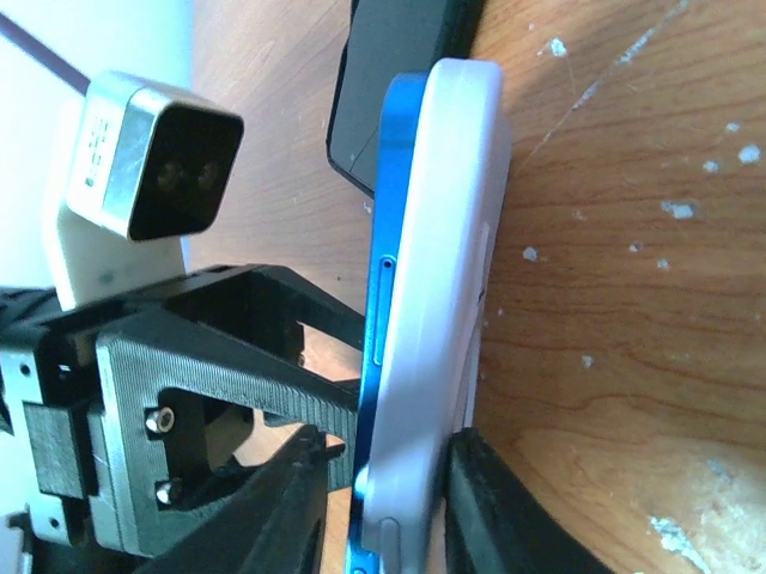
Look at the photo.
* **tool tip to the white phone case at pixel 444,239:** 45mm
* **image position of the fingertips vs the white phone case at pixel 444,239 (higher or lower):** lower
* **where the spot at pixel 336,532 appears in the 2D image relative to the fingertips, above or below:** below
